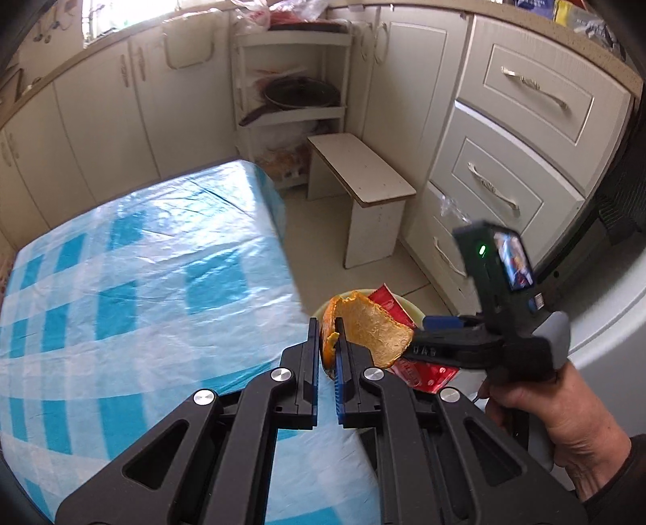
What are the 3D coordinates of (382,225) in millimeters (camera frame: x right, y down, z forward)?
(166, -103, 662)

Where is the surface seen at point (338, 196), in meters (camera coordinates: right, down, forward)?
(0.065, -0.261, 0.948)

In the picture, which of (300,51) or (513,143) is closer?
(513,143)

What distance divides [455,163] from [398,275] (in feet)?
1.264

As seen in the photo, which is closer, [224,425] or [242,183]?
[224,425]

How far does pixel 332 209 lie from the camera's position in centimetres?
90.1

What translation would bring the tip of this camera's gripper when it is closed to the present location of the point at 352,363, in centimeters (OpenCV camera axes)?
(1.2, 0.3, -4.2)

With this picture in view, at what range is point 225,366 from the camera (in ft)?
0.515

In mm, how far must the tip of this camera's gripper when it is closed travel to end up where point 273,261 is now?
102

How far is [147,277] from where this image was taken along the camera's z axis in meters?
0.197

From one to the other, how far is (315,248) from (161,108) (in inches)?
31.30

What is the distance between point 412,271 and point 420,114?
469 millimetres

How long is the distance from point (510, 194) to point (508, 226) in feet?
0.209

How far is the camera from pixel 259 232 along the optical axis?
0.236 meters

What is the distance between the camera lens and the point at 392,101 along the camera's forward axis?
0.561m

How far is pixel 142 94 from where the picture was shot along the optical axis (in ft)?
1.844

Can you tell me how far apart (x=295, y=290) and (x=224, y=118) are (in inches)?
36.54

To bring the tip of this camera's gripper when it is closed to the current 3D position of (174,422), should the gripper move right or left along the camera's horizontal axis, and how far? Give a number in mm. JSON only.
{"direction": "left", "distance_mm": 43}

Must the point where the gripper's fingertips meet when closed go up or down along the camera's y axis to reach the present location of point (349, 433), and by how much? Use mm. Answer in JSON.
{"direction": "down", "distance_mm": 75}

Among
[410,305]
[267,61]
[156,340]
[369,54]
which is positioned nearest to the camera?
[156,340]

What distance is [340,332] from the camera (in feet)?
0.352

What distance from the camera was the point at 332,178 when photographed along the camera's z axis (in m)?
0.861

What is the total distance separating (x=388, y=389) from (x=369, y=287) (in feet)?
2.134

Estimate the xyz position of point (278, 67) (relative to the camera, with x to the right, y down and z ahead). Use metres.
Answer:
(-0.162, -0.731, 0.711)

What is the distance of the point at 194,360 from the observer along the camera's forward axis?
0.157m

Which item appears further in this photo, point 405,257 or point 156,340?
point 405,257

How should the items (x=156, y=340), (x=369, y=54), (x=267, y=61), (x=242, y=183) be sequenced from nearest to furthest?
(x=156, y=340) < (x=242, y=183) < (x=369, y=54) < (x=267, y=61)
